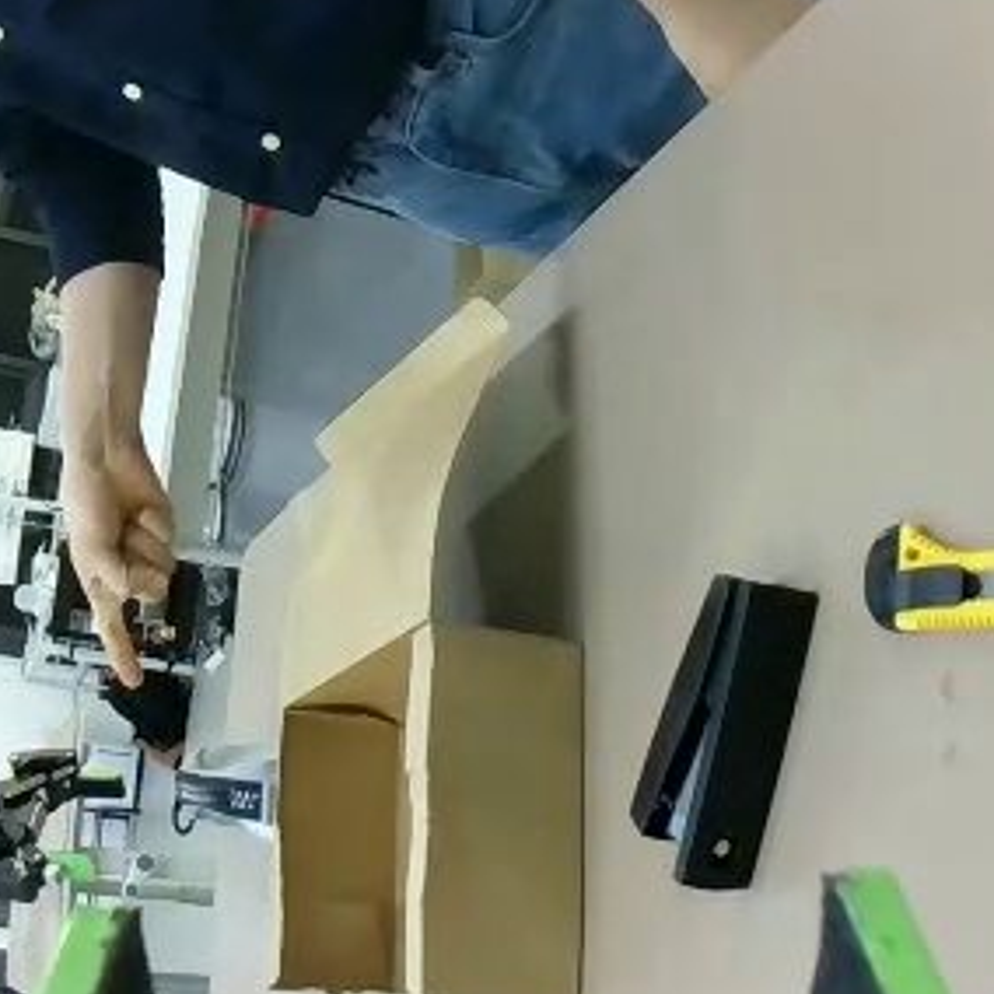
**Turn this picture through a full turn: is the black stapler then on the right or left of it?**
right

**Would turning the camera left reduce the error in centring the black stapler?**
no

